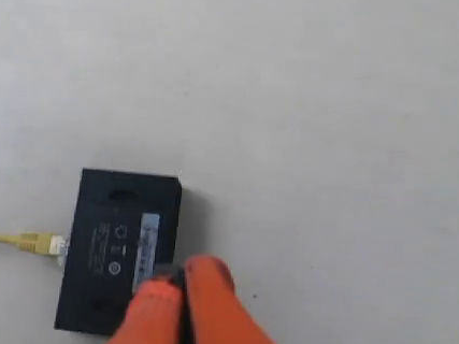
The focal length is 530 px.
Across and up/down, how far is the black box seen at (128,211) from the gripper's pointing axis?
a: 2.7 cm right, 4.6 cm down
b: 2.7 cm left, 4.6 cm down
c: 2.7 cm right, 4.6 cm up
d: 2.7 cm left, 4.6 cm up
b: 2.7 cm left, 4.6 cm down
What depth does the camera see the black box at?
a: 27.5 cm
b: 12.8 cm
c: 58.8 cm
a: 27.5 cm
